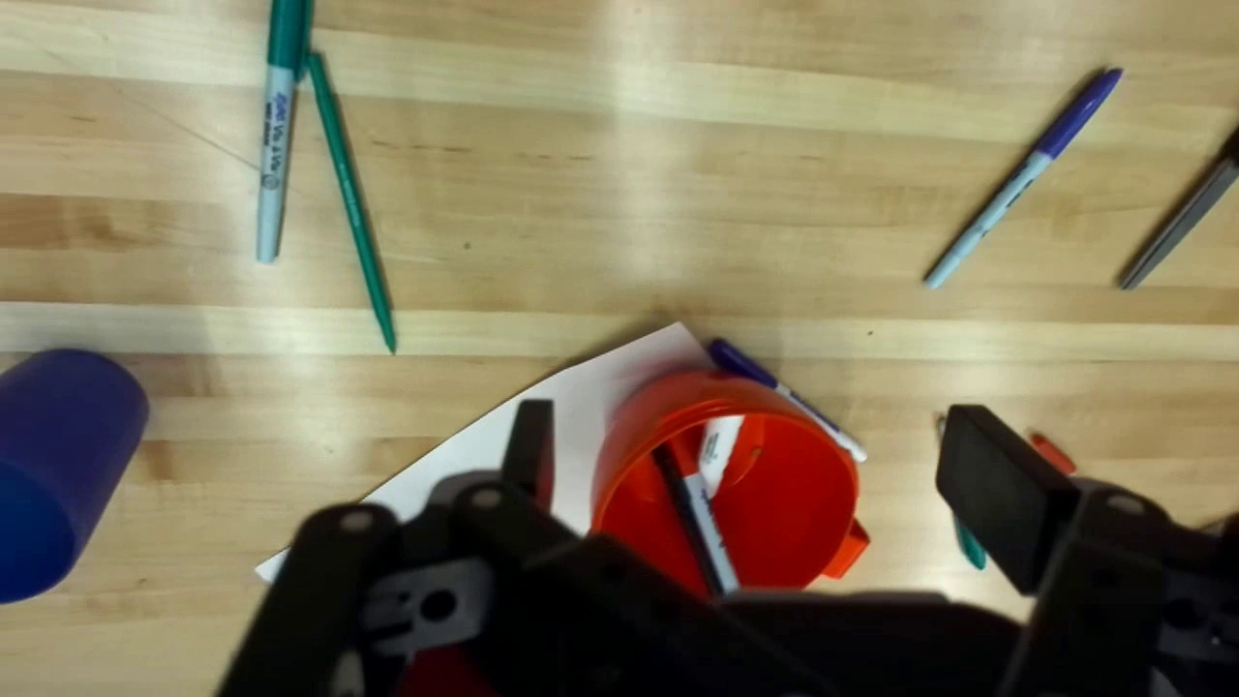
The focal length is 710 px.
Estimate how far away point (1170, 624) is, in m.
0.112
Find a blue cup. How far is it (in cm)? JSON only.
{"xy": [75, 408], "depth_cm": 30.9}
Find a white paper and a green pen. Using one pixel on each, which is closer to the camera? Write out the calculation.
White paper: pixel (591, 385), depth ≈ 39.7 cm
Green pen: pixel (342, 161), depth ≈ 32.2 cm
Compare the depths: 32.2 < 39.7
Answer: green pen
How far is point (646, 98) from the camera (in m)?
0.340
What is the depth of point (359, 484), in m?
0.404
